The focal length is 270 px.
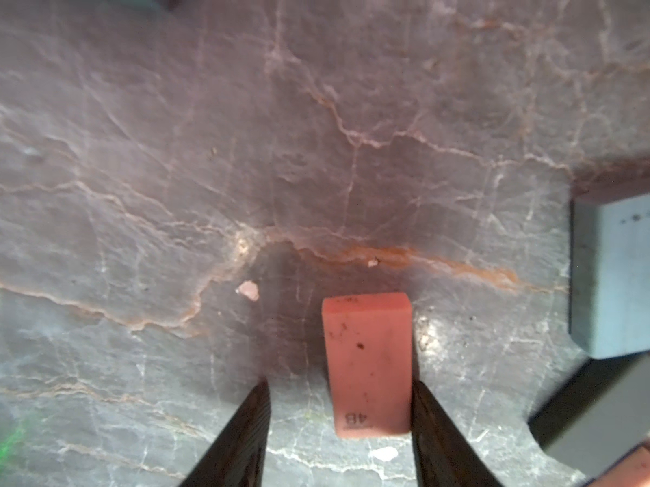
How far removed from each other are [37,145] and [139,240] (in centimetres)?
3.2

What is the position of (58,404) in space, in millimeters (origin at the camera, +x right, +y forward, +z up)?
(-96, 104, -54)

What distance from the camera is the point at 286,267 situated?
82mm

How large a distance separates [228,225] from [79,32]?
52 mm

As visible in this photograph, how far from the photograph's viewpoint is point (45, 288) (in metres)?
0.09

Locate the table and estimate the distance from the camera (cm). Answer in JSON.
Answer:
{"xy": [204, 169], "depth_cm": 7.4}

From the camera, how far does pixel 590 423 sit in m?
0.08

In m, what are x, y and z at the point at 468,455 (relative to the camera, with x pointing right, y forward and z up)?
(0.034, 0.062, -0.046)

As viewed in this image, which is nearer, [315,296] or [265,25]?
[265,25]

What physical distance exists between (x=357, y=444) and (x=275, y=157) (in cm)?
10.1

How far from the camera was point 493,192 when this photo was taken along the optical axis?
0.07 m

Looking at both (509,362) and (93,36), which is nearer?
(93,36)

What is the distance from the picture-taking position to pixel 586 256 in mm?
71

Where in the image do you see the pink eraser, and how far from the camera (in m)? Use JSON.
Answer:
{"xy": [367, 362], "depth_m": 0.078}

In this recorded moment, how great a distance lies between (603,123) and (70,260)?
151 mm

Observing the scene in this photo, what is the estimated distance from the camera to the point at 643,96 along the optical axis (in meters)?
0.06

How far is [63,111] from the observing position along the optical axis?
7.2cm

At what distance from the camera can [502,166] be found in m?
0.07
